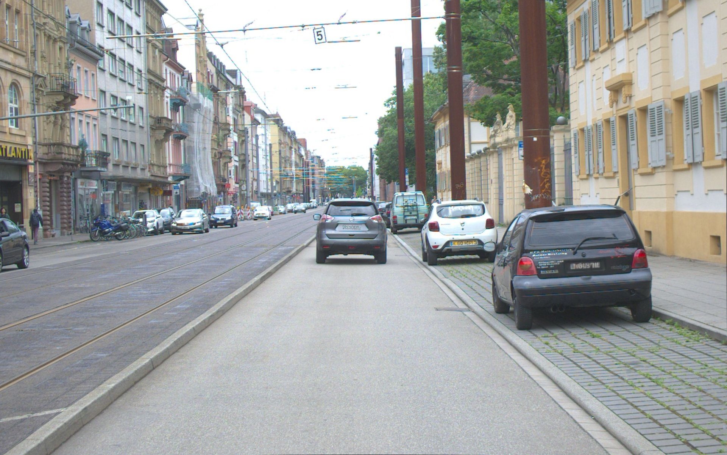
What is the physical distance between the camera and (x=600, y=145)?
118 ft

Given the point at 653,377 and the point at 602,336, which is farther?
the point at 602,336

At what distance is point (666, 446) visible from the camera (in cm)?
800

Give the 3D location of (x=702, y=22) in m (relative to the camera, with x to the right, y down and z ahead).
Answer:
(6.56, -3.81, 24.92)

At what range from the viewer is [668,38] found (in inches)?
1066

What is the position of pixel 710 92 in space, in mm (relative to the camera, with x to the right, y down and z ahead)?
(6539, -2422, 24243)

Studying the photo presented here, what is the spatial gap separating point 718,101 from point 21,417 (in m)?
18.2

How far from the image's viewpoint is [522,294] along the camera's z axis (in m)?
15.4

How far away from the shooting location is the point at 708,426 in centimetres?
854

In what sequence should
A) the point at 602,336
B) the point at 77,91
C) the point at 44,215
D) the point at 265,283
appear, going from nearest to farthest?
the point at 602,336, the point at 265,283, the point at 44,215, the point at 77,91

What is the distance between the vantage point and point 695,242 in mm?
25886

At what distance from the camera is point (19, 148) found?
200ft

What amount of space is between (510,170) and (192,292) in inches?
1814

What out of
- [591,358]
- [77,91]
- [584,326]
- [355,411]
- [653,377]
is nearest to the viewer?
[355,411]

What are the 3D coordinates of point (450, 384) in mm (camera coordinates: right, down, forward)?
(746, 1345, 10900)

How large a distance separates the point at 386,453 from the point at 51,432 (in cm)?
205

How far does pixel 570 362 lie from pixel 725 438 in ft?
13.4

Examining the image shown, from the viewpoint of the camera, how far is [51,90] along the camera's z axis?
225 ft

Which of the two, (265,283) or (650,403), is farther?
(265,283)

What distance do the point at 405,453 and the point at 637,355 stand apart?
5139 mm

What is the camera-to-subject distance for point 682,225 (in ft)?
87.8

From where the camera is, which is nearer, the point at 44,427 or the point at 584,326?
the point at 44,427

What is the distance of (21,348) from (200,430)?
195 inches
